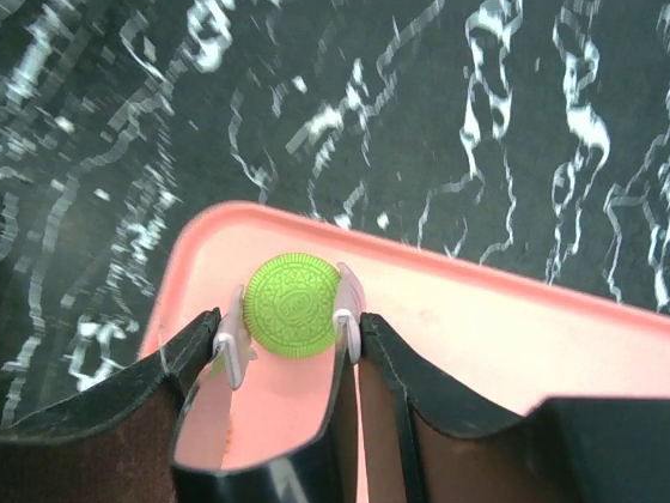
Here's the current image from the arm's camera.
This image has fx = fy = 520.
<question>Is the surface at (662,240) less than 20 cm from the camera?</question>
<answer>No</answer>
<question>I need to know which of the surface at (379,381) and the surface at (578,274) is farther from the camera.</question>
<answer>The surface at (578,274)</answer>
<question>Give the 3D distance separating the surface at (379,381) and the surface at (317,280). Give it in centimetres. A rough figure will do.</question>
<answer>~12 cm</answer>
<question>dist the surface at (578,274) to the surface at (527,248), in centimetres? A rough figure will do.</question>
<answer>~3 cm</answer>
<question>What's the spatial distance between the surface at (664,371) and the surface at (516,175), in centimetres? A rough figure will do.</question>
<answer>~12 cm</answer>
